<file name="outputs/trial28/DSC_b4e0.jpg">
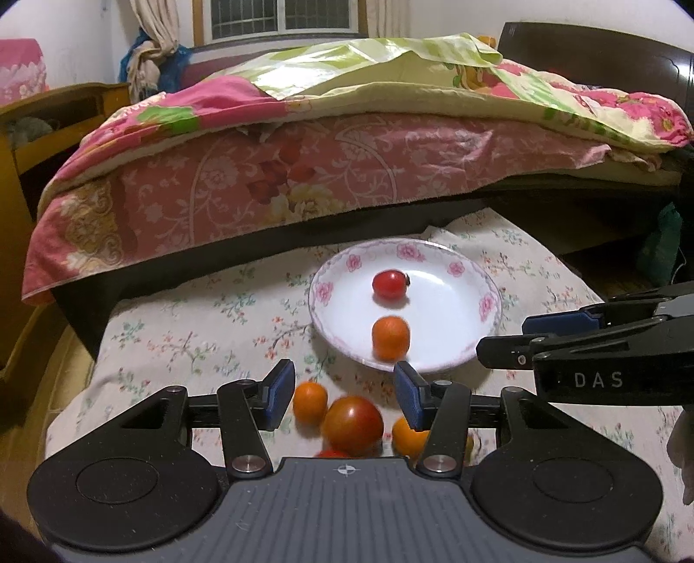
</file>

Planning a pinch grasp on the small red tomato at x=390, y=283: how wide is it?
3.5 cm.
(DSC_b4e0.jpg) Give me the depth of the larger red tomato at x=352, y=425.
19.9 cm.
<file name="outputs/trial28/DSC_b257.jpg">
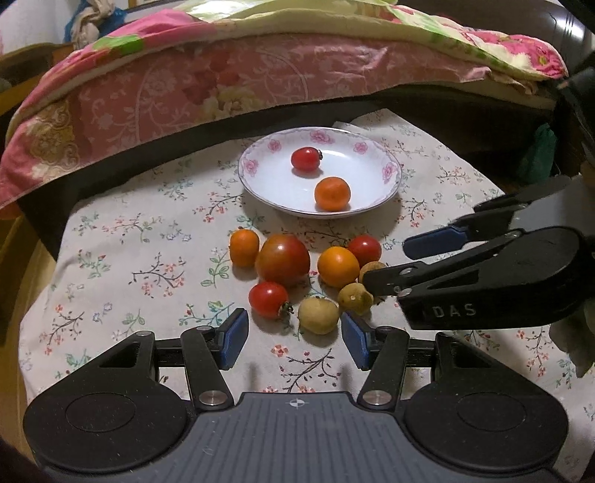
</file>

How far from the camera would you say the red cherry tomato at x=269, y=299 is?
19.5 cm.
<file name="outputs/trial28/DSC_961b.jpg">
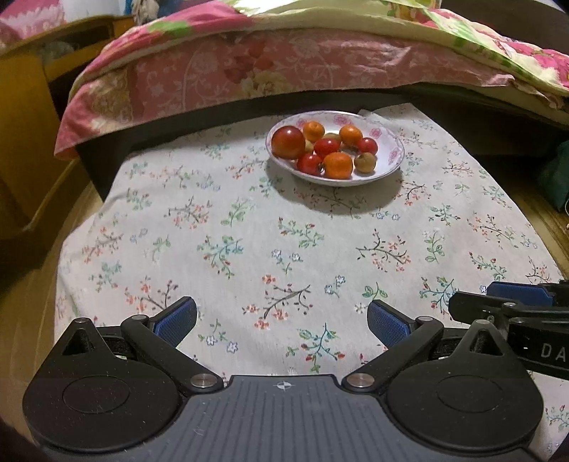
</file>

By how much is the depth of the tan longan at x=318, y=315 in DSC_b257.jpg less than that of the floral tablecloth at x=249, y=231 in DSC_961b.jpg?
8.7 cm.
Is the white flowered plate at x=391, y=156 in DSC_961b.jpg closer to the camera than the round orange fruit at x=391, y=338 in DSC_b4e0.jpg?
No.
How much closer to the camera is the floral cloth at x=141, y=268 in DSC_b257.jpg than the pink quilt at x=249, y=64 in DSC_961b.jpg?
11.4 cm.
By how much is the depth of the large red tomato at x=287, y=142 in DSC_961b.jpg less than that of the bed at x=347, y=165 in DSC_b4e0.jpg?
7.0 cm.
